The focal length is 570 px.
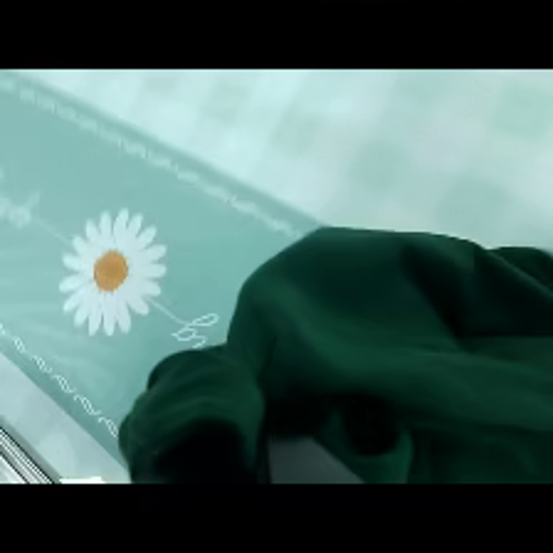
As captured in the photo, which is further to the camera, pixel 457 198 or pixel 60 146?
pixel 60 146

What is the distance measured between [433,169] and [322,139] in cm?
9.5

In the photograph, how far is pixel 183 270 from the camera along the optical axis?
494mm

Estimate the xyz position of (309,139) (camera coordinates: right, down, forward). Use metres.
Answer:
(0.058, -0.140, 0.472)

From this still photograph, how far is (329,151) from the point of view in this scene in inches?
18.08

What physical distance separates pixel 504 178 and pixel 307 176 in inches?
5.80

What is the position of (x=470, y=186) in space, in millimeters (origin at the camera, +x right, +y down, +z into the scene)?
(165, -87, 406)

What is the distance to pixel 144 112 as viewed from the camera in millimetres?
560

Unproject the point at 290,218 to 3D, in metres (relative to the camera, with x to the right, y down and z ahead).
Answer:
(0.041, -0.073, 0.463)

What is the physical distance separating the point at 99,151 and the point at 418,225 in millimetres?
322

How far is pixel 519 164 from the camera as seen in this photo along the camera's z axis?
394 mm

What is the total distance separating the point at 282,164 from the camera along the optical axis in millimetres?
478

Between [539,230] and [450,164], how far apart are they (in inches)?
3.08

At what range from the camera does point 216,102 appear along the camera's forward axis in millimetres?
526

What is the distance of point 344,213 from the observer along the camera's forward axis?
1.455 feet

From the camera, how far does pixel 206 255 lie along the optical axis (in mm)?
488

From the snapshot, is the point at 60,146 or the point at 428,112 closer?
the point at 428,112

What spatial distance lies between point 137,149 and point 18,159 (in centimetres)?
15.1

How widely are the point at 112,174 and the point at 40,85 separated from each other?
0.169 meters

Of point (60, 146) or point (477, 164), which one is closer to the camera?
point (477, 164)

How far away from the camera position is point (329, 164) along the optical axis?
0.457 meters
